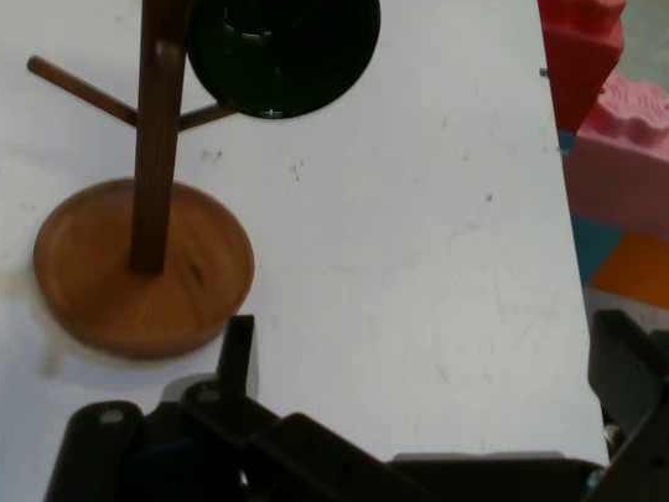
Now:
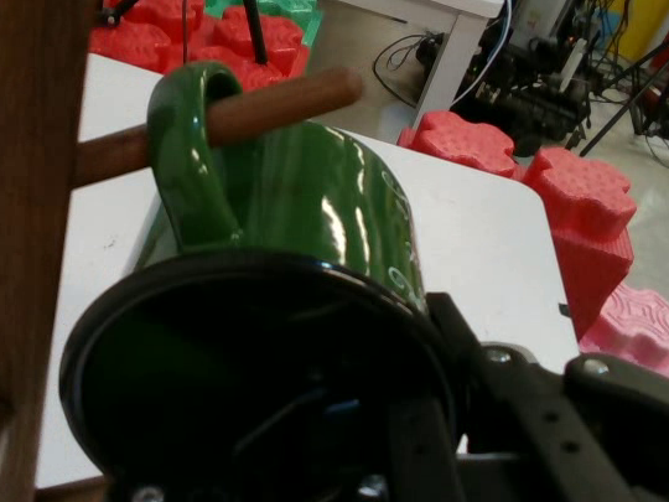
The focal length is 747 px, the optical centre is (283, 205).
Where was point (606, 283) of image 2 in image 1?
[601, 70]
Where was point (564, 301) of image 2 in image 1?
[544, 67]
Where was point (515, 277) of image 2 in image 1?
[506, 50]
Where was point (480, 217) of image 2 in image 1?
[480, 8]
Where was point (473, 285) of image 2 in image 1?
[470, 58]
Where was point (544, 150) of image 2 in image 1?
out of view
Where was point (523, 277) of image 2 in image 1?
[512, 50]
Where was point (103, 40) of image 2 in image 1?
out of view
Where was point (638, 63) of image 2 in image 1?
out of view
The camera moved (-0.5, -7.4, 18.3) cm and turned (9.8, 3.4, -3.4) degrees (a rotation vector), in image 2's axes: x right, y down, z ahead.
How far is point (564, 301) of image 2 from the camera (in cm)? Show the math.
In image 1: (544, 67)
Lens distortion: small
Corrected for the turn = (544, 67) rotated by (-9.8, -3.4, 3.4) degrees = (495, 211)
Parallax in y = 211 - 301 = -90 px
Pixels from centre = 211 - 205 = 6 px
Depth = (focal length * move down - pixels from centre * move ahead) / parallax = (747 * (-7.4) - 6 * 18.3) / (-90) = (-5527.8 - 109.8) / (-90) = -5637.6 / (-90) = 62.6 cm
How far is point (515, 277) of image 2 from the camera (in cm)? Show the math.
In image 1: (506, 50)
Lens distortion: small
Corrected for the turn = (506, 50) rotated by (-9.8, -3.4, 3.4) degrees = (459, 193)
Parallax in y = 193 - 277 = -84 px
Pixels from centre = 193 - 205 = -12 px
Depth = (focal length * move down - pixels from centre * move ahead) / parallax = (747 * (-7.4) - (-12) * 18.3) / (-84) = (-5527.8 - (-219.6)) / (-84) = -5308.2 / (-84) = 63.2 cm
